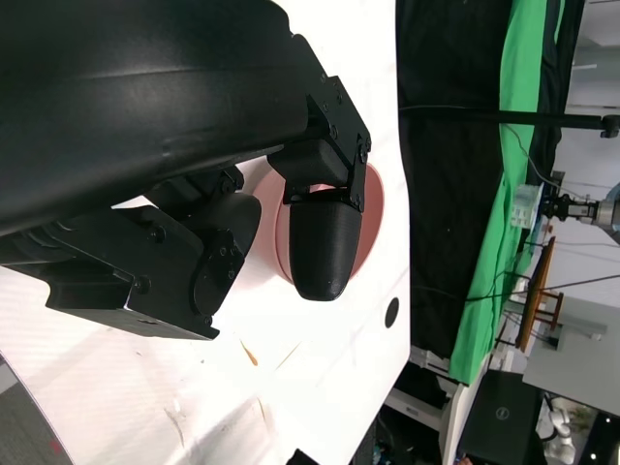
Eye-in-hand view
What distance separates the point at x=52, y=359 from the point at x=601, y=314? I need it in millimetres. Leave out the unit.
1957

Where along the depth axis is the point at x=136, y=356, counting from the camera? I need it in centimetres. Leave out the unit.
28.5

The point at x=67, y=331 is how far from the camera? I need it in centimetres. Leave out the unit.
23.9

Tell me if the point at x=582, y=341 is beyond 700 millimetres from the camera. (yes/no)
yes

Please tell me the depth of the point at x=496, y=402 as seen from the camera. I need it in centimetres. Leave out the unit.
159.3

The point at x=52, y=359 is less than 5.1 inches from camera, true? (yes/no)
no

